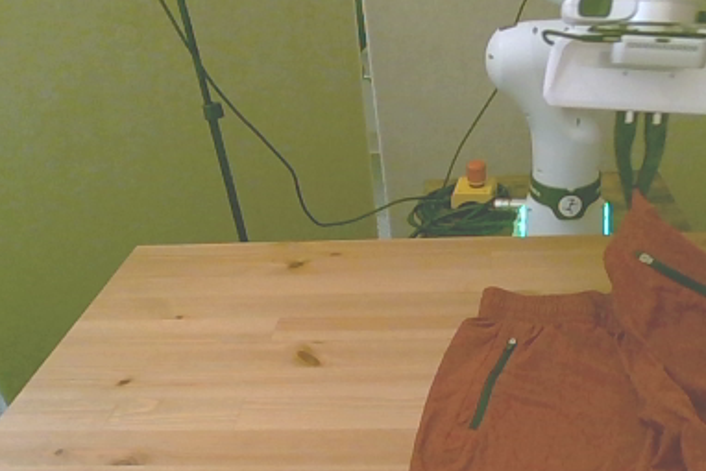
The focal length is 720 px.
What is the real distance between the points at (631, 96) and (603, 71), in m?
0.037
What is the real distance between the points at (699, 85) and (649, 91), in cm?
4.7
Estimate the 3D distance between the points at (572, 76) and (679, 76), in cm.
10.2
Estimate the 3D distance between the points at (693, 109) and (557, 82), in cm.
13.5
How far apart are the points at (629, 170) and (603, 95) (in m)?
0.080
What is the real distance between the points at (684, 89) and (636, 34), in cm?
7.2
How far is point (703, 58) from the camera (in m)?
0.686
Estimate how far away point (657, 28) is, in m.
0.673
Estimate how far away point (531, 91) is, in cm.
70.9
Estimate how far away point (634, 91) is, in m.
0.698
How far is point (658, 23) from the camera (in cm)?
65.8
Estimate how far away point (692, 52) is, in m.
0.684
